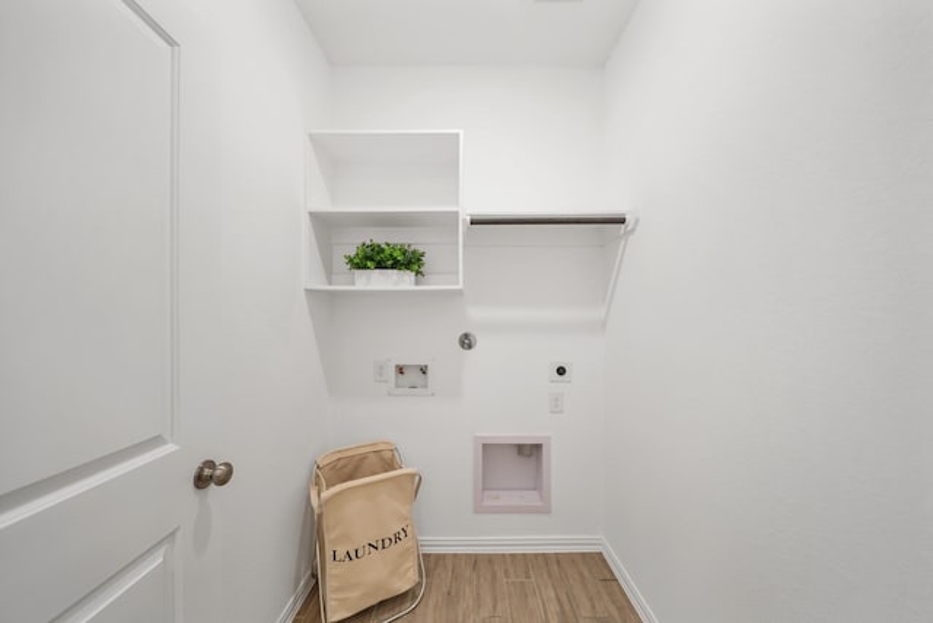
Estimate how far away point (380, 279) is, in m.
1.717
